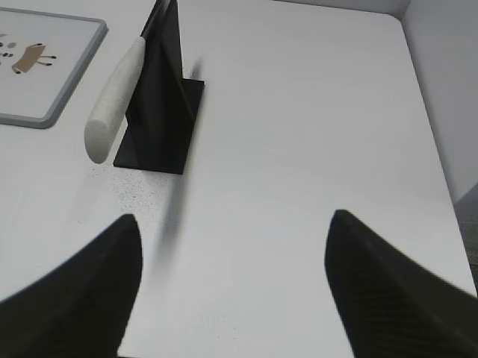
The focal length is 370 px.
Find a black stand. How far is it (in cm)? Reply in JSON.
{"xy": [163, 108], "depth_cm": 40.2}
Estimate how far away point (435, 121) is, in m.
0.48
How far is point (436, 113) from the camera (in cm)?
48.0
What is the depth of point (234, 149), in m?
0.44
